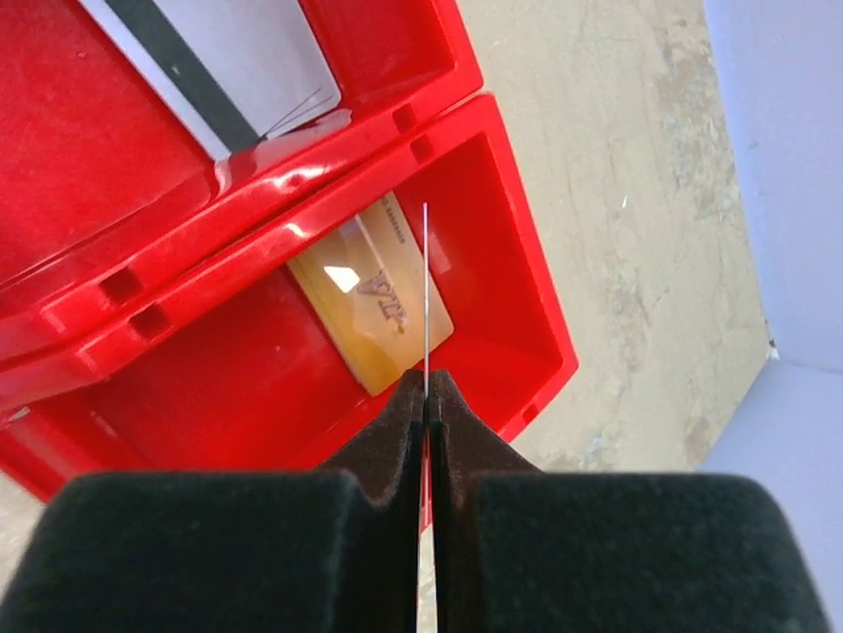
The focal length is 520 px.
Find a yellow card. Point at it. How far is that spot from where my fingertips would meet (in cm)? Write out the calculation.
Where the fingertips would meet: at (426, 378), depth ≈ 15.0 cm
Yellow card: at (361, 276), depth ≈ 22.9 cm
Forward = object depth - fingertip depth = 22.9 - 15.0 = 7.9 cm
Right of the fingertips ≈ -2.9 cm
Down from the fingertips ≈ -3.7 cm
Total distance = √(forward² + right² + down²) = √(7.9² + (-2.9)² + (-3.7)²) = 9.2 cm
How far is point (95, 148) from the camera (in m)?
0.17
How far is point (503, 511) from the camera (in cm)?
3.3
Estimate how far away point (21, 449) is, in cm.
13.7
